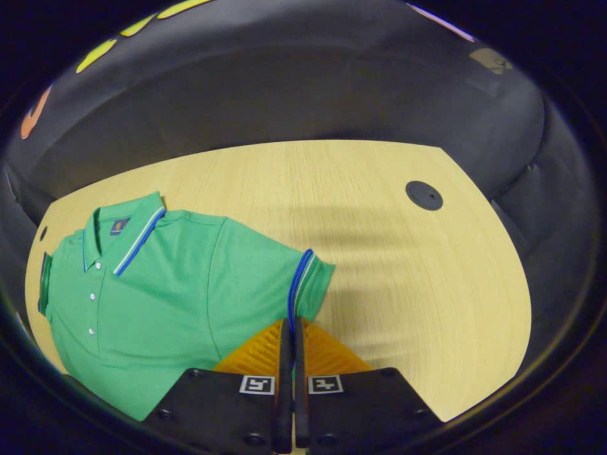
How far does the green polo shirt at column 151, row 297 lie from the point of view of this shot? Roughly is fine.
~14 centimeters.
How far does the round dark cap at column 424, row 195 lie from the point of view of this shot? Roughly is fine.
~22 centimeters.
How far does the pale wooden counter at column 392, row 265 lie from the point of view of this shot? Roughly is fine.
~16 centimeters.
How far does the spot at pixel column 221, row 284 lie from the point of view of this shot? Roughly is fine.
~16 centimeters.
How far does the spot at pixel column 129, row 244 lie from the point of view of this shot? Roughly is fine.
~17 centimeters.
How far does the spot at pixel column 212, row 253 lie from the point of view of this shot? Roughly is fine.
~17 centimeters.
